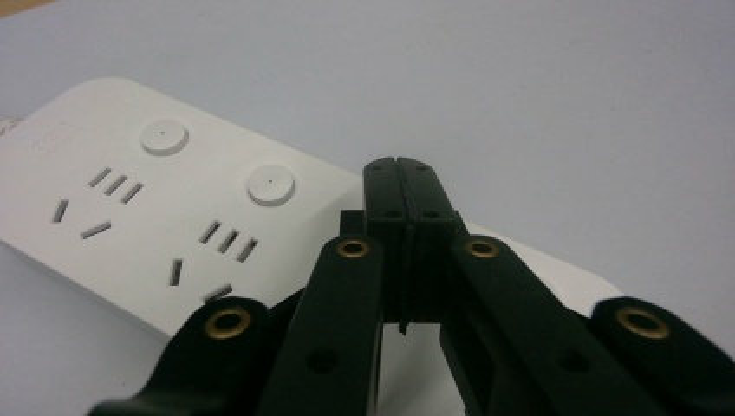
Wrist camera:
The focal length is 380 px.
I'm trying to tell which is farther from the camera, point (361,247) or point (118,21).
Point (118,21).
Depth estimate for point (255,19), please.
About 8.8 inches.
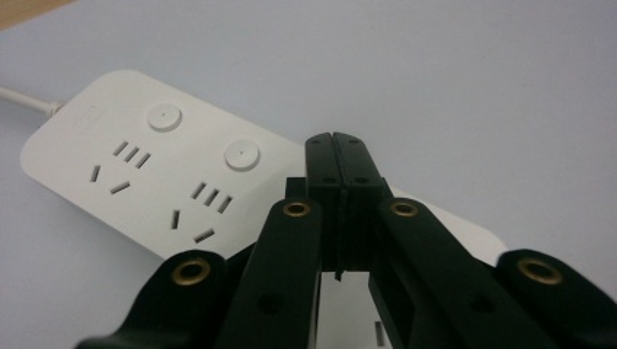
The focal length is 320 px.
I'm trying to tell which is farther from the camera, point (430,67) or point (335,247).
Point (430,67).
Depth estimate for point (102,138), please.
About 5.6 inches.
